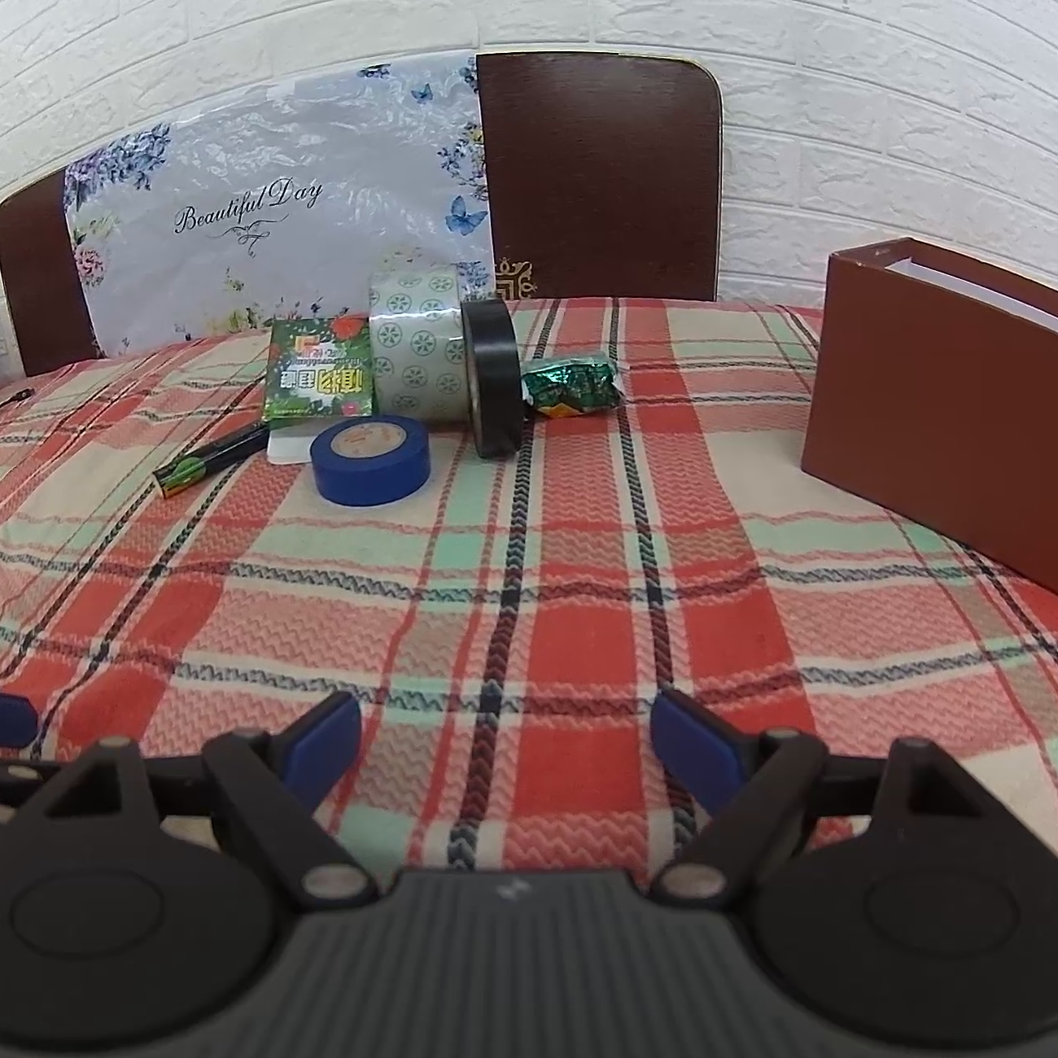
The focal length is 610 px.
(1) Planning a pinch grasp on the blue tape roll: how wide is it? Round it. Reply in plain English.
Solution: The breadth of the blue tape roll is about 0.05 m.
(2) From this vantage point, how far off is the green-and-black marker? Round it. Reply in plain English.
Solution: From the viewpoint of this photo, the green-and-black marker is 0.28 m away.
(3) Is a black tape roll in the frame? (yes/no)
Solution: Yes
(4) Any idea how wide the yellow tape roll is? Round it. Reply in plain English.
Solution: I'd need a view that shows the yellow tape roll, and this one doesn't.
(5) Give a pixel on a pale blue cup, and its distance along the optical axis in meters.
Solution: I can't tell, because I don't see any pale blue cup.
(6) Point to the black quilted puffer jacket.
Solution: This photo doesn't show any black quilted puffer jacket.
